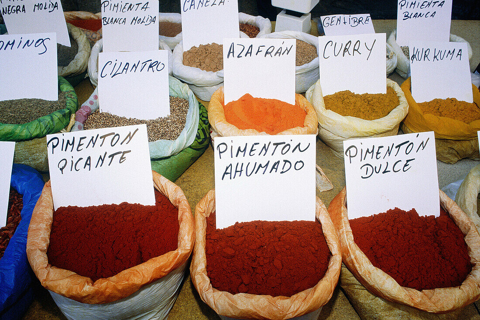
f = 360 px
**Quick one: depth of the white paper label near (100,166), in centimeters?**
about 77.1cm

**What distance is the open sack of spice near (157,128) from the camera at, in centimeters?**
about 98.6cm

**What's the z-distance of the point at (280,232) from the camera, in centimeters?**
about 75.1cm

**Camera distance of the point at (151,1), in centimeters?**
about 114.5cm

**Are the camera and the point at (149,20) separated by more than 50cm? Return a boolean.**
true

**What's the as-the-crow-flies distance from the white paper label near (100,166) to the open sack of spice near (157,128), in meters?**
about 0.248m

